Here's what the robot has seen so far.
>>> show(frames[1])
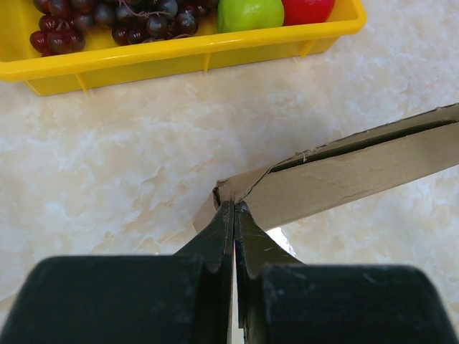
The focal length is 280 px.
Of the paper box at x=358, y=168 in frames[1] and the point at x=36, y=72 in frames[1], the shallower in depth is the paper box at x=358, y=168 in frames[1].
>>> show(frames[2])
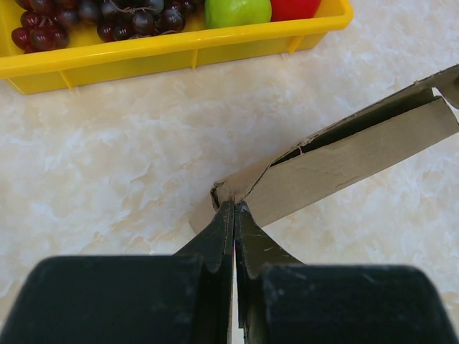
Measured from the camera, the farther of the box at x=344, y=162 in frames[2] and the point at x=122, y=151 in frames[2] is the point at x=122, y=151 in frames[2].
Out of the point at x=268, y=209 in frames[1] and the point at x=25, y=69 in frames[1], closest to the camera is the point at x=268, y=209 in frames[1].
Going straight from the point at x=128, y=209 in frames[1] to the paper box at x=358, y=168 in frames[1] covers 20.5 cm.
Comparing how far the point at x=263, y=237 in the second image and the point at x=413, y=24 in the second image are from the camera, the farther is the point at x=413, y=24 in the second image.
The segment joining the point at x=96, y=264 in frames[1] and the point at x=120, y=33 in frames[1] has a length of 30.3 cm.
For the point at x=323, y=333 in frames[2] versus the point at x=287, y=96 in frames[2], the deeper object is the point at x=287, y=96 in frames[2].
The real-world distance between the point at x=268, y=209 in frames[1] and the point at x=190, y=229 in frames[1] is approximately 13.6 cm.
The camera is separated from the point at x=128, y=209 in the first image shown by 26.6 cm.
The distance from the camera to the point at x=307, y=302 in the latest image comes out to 3.1 cm.
